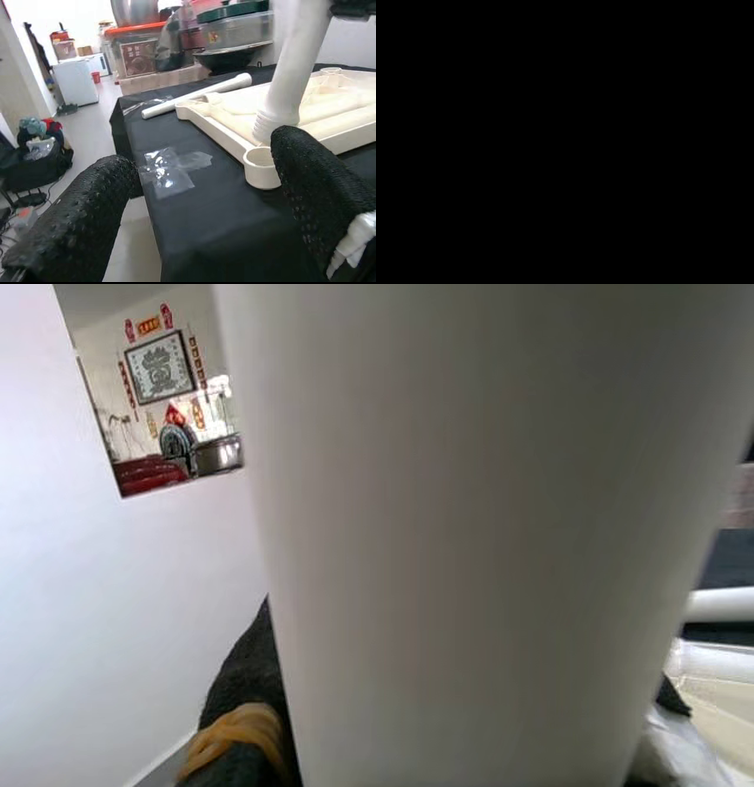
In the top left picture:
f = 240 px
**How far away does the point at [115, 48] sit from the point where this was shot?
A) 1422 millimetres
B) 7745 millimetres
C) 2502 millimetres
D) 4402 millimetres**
A

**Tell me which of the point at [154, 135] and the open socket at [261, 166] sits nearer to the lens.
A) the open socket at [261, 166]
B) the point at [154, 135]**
A

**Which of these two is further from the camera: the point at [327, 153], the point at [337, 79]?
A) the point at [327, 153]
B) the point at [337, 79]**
B

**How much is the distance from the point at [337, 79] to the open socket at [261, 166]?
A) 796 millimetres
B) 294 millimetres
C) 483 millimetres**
C

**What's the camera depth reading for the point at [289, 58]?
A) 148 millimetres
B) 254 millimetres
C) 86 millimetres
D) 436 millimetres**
B

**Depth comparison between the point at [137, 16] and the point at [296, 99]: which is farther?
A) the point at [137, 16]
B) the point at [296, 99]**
A

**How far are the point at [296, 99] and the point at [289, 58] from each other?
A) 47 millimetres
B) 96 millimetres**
A

